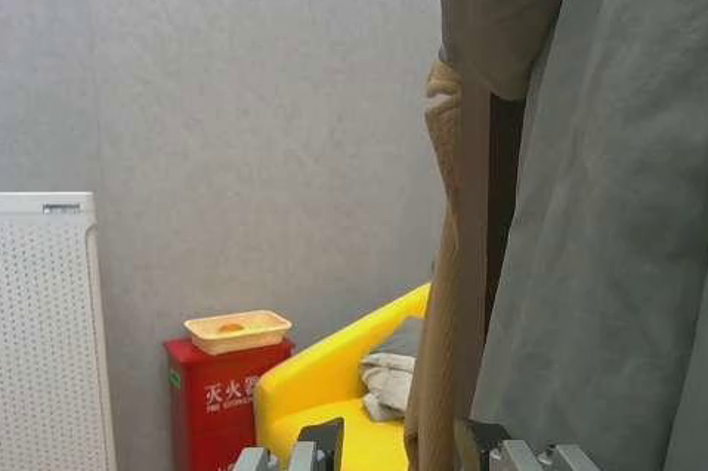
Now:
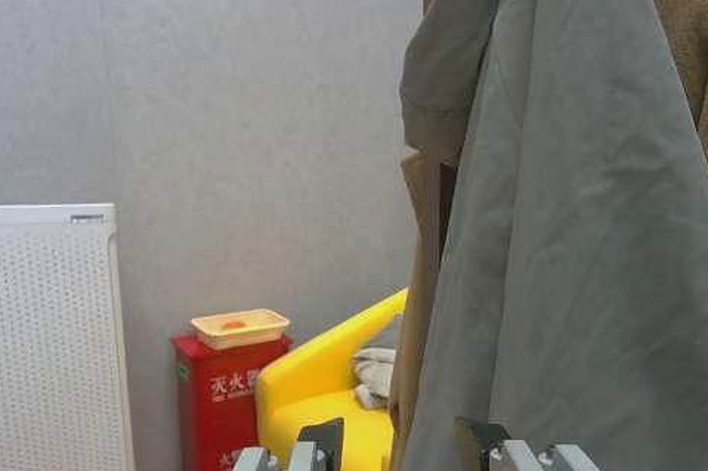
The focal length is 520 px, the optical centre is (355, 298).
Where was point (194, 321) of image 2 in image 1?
[187, 323]
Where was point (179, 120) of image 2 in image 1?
[171, 104]
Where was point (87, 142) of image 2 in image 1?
[70, 127]
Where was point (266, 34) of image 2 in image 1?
[267, 12]
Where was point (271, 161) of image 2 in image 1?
[272, 150]
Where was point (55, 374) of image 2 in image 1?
[27, 381]
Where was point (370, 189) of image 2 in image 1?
[379, 181]
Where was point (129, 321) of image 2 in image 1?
[117, 322]
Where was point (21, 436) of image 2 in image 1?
out of view
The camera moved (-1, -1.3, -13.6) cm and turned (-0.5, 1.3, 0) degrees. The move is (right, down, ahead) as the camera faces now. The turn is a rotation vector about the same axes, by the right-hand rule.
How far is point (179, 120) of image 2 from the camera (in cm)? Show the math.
In image 1: (171, 104)
Lens distortion: small
Without the rotation = (171, 104) rotated by (0.5, -1.3, 0) degrees = (157, 97)
Shift in y = 97 - 120 = -23 px
Pixels from centre = 97 - 298 = -201 px
Depth = (focal length · move down - pixels from centre · move ahead) / shift = (520 · (-1.3) - (-201) · (-13.6)) / (-23) = (-676 - 2733.6) / (-23) = -3409.6 / (-23) = 148.2 cm
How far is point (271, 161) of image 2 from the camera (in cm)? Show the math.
In image 1: (272, 150)
Lens distortion: small
Without the rotation = (272, 150) rotated by (0.5, -1.3, 0) degrees = (260, 144)
Shift in y = 144 - 161 = -17 px
Pixels from centre = 144 - 298 = -154 px
Depth = (focal length · move down - pixels from centre · move ahead) / shift = (520 · (-1.3) - (-154) · (-13.6)) / (-17) = (-676 - 2094.4) / (-17) = -2770.4 / (-17) = 163.0 cm
